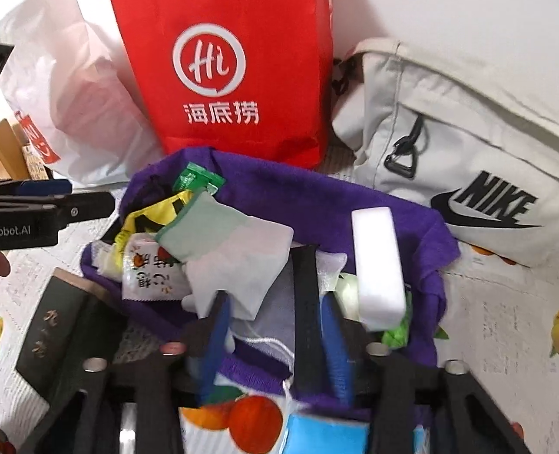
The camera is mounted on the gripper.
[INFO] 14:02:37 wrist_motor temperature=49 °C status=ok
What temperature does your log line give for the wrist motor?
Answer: The log line gives a wrist motor temperature of 49 °C.
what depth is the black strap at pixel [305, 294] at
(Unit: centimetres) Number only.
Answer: 21.5
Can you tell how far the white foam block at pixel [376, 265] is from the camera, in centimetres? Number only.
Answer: 16.1
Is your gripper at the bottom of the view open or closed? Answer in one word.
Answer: Open
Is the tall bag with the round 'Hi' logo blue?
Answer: No, that bag is red.
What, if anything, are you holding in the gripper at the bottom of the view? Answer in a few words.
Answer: Nothing.
